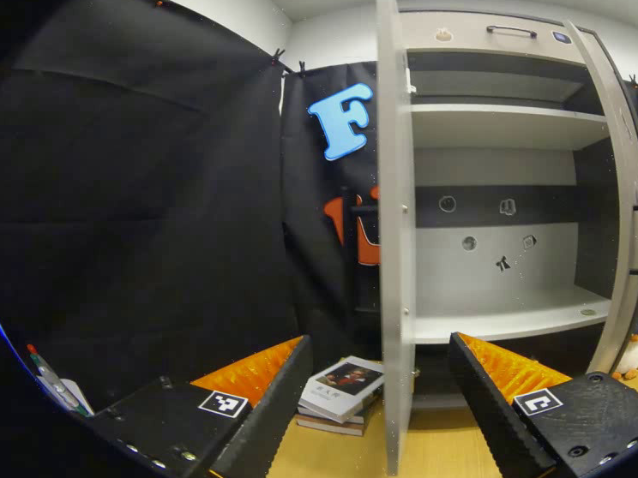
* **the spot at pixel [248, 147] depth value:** 885 millimeters
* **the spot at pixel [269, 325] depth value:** 1004 millimeters
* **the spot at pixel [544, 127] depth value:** 359 millimeters
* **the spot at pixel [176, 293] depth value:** 678 millimeters
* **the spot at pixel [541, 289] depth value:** 558 millimeters
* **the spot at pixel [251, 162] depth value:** 911 millimeters
